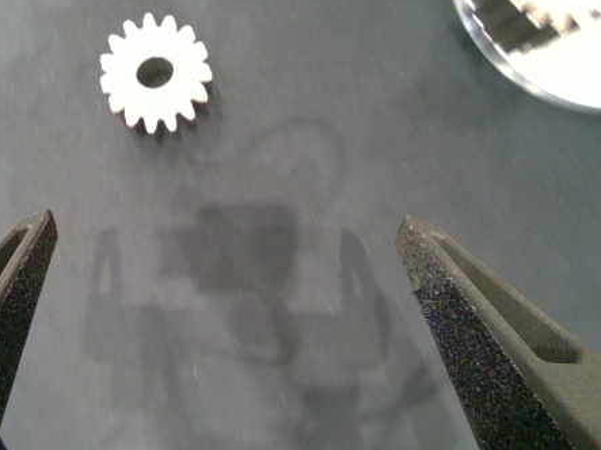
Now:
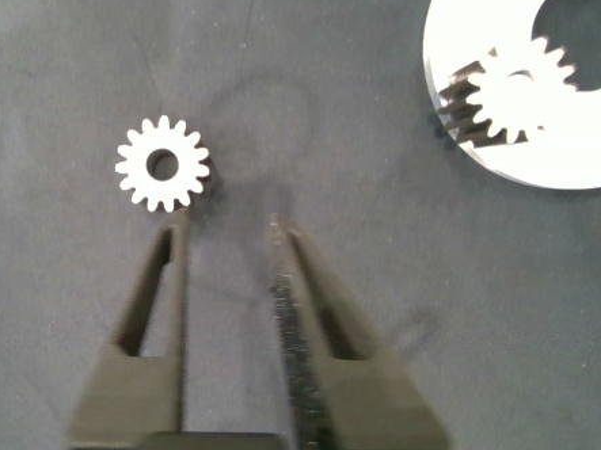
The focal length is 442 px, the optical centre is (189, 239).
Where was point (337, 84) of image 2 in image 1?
out of view
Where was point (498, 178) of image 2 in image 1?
[533, 98]
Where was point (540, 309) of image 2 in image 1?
[585, 251]
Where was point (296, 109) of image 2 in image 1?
[300, 15]
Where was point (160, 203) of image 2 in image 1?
[142, 118]
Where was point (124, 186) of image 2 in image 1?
[99, 91]
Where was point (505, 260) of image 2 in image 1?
[542, 193]
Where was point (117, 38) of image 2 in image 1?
out of view
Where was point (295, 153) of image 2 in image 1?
[298, 66]
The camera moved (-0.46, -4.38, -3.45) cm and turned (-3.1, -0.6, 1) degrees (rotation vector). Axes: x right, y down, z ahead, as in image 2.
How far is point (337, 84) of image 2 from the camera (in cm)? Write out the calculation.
In image 1: out of view, so can't triangulate
Depth by eye ≈ 21.7 cm
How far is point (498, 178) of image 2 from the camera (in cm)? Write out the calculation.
In image 1: (533, 98)
Lens distortion: small
Without the rotation = (533, 98) rotated by (3.1, 0.6, -1) degrees = (545, 64)
Parallax in y = 64 − 178 = -114 px
Pixels from centre = 64 − 239 = -175 px
Depth = (focal length × move down − pixels from centre × move ahead) / parallax = (442 × (-4.38) − (-175) × (-3.45)) / (-114) = (-1935.96 − 603.75) / (-114) = -2539.71 / (-114) = 22.3 cm
